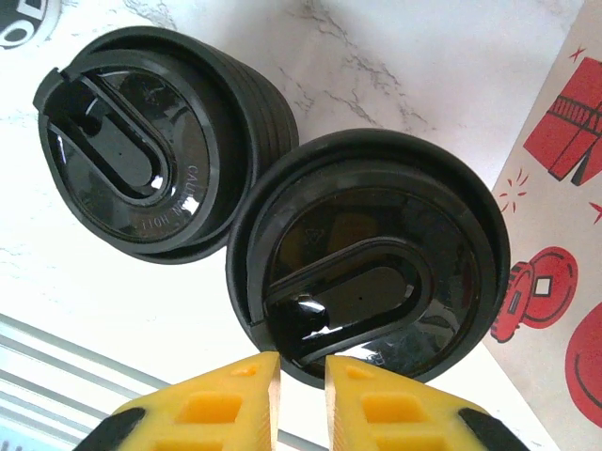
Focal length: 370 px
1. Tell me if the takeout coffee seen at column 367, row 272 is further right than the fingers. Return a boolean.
True
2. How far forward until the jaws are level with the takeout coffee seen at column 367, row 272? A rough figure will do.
About 2cm.
